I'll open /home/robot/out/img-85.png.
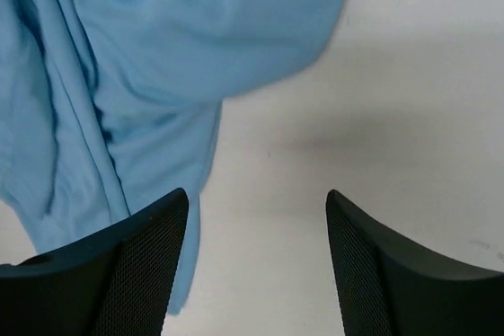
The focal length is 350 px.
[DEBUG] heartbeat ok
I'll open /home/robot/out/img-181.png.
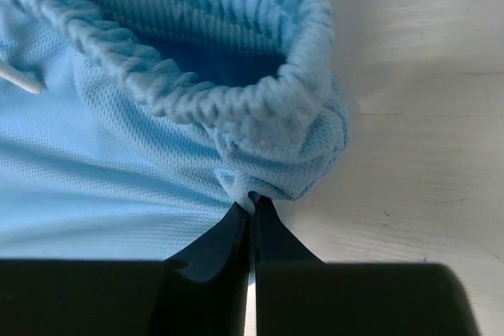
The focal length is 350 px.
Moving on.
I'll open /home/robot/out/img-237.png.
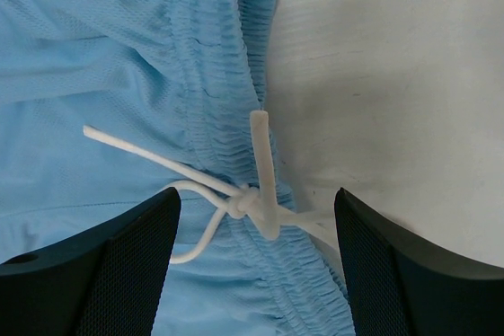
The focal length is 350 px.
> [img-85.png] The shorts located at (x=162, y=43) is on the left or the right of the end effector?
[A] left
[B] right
A
